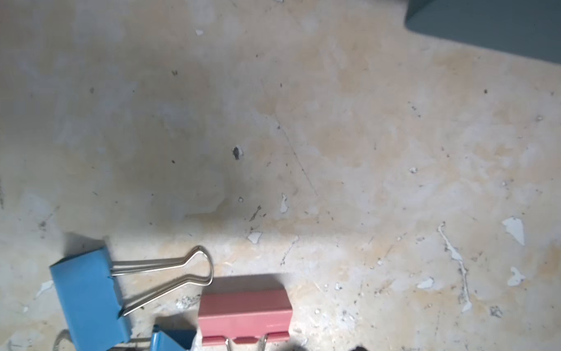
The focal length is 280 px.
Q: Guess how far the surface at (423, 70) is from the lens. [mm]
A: 176
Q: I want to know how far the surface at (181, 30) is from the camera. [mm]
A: 152
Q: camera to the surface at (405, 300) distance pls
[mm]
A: 175
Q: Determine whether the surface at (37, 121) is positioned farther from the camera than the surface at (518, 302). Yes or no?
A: no
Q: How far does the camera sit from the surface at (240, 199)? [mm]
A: 157
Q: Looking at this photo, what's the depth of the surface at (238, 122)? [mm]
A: 157
